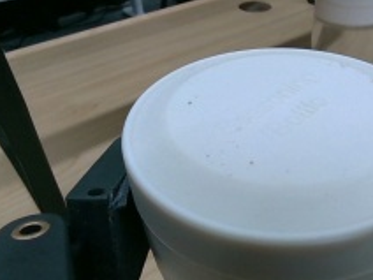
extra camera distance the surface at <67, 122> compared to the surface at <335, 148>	31.9 centimeters
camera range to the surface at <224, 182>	6.6 centimeters
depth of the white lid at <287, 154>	6.9 centimeters
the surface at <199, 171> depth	6.8 centimeters
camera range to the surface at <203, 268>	6.5 centimeters
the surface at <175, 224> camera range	6.4 centimeters
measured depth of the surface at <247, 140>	7.3 centimeters
